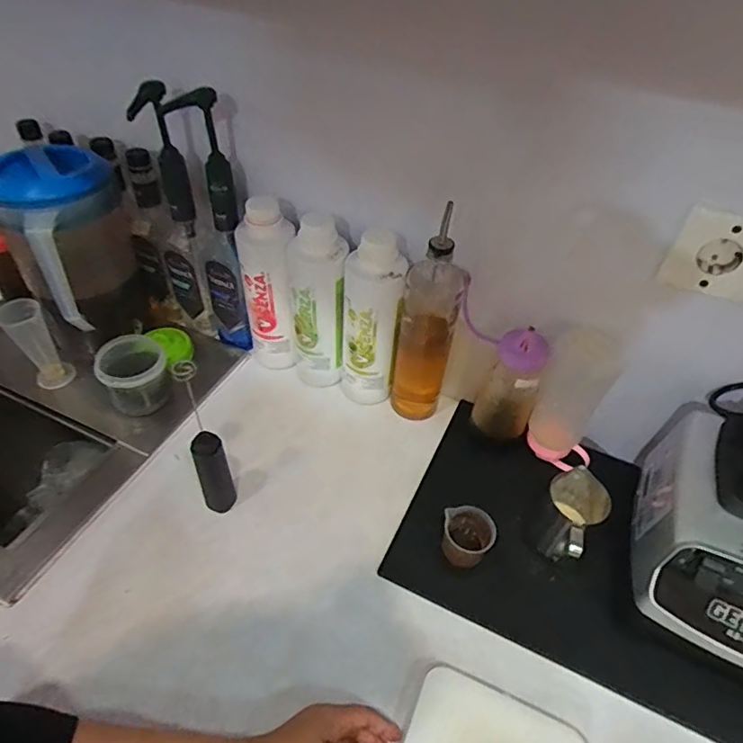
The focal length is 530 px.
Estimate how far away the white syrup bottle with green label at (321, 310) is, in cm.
73.6
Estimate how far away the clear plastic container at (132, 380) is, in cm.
74.5
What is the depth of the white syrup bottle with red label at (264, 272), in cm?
75.1
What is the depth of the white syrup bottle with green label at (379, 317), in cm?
71.3
